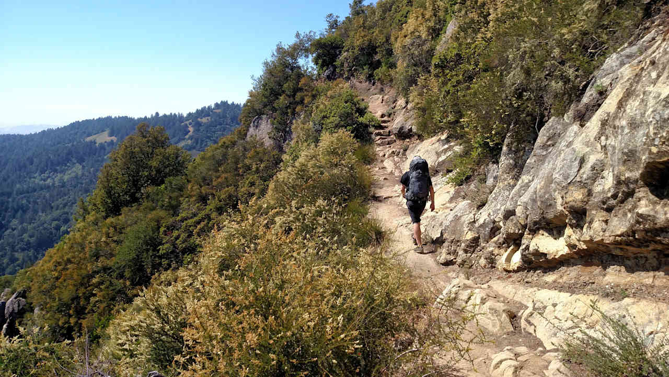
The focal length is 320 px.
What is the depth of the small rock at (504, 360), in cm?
295.4
